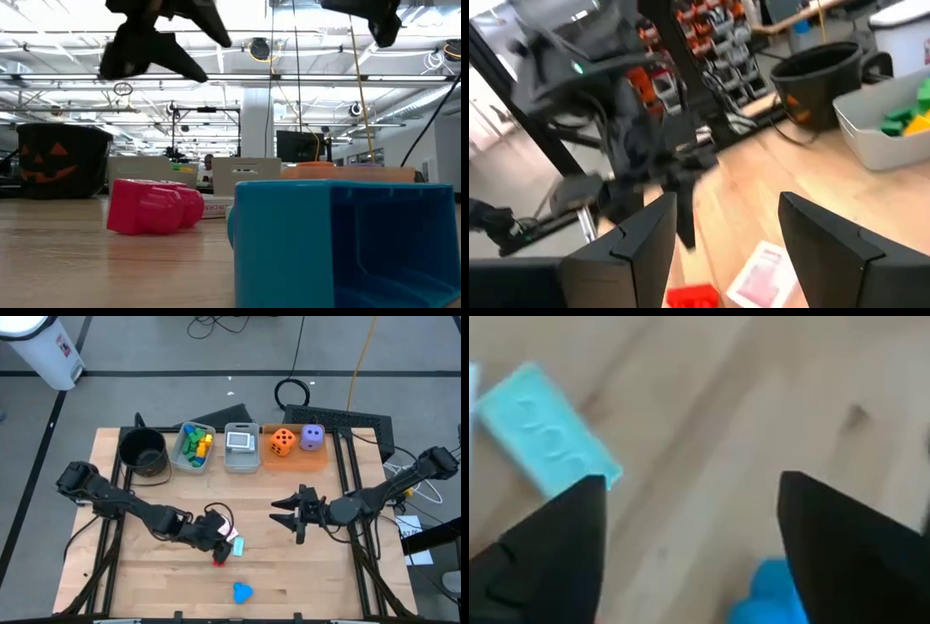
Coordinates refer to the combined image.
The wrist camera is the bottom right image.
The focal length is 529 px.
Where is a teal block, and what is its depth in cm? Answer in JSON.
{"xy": [549, 431], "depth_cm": 22.5}
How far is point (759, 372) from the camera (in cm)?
30.7
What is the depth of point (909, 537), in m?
0.074
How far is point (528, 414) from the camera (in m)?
0.222
